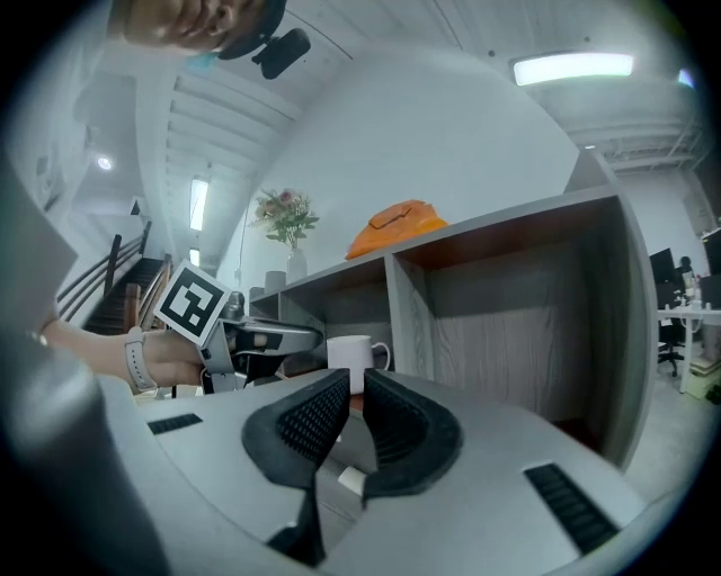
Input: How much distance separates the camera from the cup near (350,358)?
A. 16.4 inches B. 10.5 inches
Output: B. 10.5 inches
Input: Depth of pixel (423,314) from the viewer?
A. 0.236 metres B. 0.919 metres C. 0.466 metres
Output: A. 0.236 metres
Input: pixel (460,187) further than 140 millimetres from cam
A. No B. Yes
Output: B. Yes
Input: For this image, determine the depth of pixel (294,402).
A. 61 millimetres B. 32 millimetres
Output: A. 61 millimetres
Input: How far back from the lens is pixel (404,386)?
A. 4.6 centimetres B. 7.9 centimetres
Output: B. 7.9 centimetres
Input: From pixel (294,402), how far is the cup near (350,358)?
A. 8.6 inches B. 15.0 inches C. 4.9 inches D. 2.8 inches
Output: A. 8.6 inches
